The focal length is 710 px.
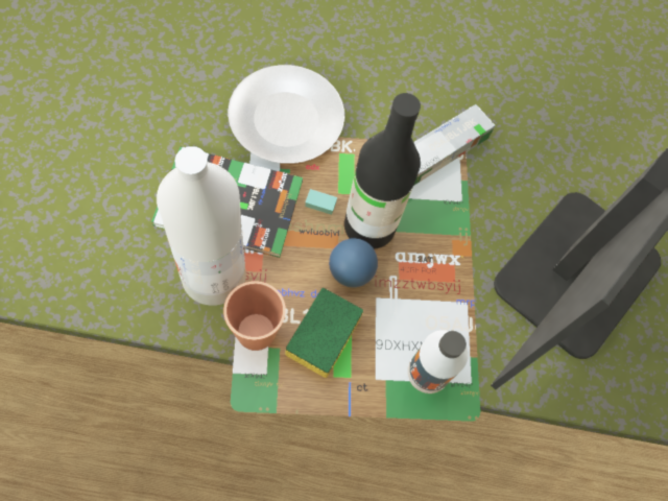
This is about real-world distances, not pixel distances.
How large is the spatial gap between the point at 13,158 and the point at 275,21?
459 millimetres

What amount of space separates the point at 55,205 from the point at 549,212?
0.717 m

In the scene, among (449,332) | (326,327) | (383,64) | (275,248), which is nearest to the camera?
(449,332)

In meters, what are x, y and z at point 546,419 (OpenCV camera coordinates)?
(0.281, 0.223, 0.944)

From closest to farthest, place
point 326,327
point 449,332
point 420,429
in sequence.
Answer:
point 449,332 → point 326,327 → point 420,429

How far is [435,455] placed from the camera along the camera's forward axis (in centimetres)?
166.4

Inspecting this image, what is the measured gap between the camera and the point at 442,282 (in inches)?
39.63

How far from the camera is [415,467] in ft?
5.413

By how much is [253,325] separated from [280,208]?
175 mm

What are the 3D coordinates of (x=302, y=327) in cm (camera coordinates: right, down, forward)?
(-4.1, 10.0, 92.9)

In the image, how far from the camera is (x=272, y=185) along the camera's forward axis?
1031mm

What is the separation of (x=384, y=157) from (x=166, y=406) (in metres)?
1.058

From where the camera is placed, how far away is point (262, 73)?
1099 millimetres

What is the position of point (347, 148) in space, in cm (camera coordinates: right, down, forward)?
(2.0, -15.4, 108.0)

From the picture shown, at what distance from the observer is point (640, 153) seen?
44.15 inches

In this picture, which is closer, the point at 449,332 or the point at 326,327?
the point at 449,332

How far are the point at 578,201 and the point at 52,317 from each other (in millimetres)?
765

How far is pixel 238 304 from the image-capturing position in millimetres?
912

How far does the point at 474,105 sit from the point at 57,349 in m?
1.149

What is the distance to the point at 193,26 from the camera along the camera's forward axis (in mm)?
1147

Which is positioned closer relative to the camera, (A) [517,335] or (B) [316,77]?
(A) [517,335]

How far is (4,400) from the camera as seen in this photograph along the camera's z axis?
163.2 centimetres
